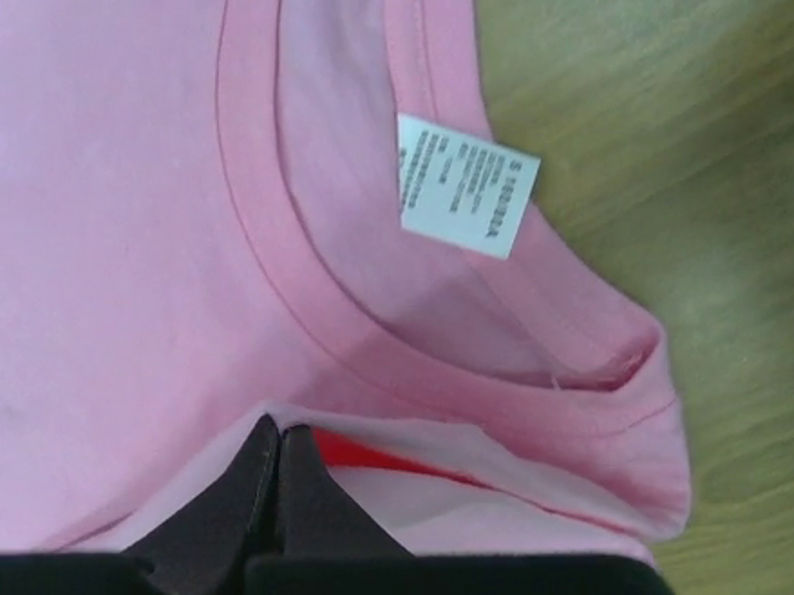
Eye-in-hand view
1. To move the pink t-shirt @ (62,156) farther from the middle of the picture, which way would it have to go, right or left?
left
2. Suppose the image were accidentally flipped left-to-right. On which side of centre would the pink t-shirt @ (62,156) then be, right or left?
right
